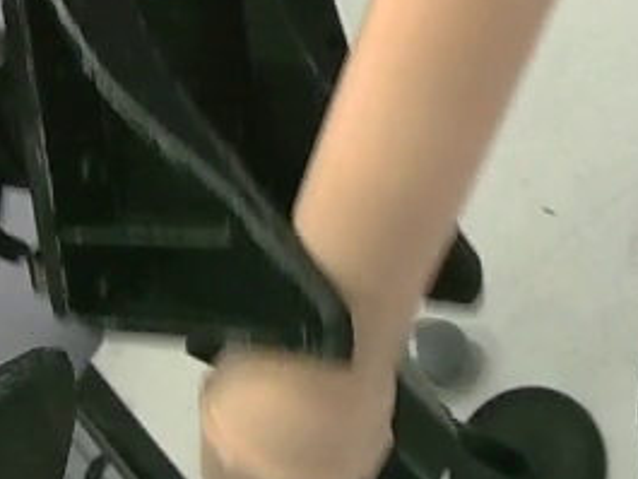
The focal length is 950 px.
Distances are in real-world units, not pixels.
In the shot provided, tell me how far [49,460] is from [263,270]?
7.4 cm

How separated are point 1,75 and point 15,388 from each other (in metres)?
0.182

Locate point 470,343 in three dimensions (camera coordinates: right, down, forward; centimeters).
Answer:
(11.0, 7.5, 68.0)

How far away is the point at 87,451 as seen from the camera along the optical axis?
926 mm

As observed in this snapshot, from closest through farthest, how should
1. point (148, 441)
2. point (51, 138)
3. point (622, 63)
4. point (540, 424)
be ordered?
1. point (51, 138)
2. point (540, 424)
3. point (622, 63)
4. point (148, 441)

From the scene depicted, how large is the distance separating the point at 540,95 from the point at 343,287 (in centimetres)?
58.2

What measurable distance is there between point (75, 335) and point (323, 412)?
0.846 m

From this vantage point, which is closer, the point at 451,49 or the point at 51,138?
the point at 451,49

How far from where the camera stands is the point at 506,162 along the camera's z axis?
2.405 ft

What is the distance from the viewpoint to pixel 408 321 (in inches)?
8.11

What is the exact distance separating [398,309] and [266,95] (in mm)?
79

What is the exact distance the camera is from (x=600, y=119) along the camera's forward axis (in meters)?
0.691

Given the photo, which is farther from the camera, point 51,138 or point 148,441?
point 148,441

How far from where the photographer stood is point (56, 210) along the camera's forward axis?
22.9 cm

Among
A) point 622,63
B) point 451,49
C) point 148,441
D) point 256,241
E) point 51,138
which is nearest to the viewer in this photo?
point 451,49

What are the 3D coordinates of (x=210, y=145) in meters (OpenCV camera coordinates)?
(-0.023, -0.020, 0.209)

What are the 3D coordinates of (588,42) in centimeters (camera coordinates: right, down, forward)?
(21.1, -15.4, 72.8)

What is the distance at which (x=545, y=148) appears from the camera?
71.4 centimetres

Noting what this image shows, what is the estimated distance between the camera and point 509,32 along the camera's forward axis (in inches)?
6.80

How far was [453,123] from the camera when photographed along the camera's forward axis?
0.596 ft

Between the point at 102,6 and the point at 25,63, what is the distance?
0.025m

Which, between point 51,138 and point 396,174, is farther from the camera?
point 51,138

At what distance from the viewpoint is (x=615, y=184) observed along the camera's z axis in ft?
2.162
